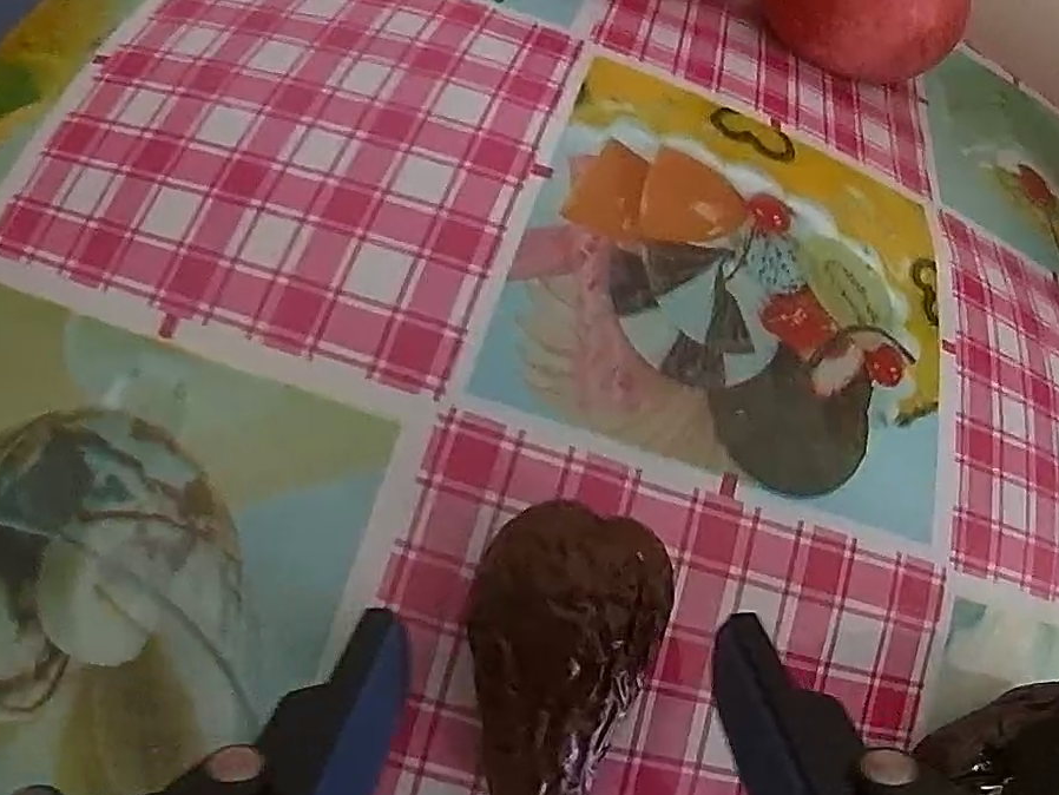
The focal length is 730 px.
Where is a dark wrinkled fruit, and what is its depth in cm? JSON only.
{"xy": [571, 596], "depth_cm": 10.7}
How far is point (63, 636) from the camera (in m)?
0.111
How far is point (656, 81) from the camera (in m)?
0.190
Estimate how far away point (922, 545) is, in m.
0.154
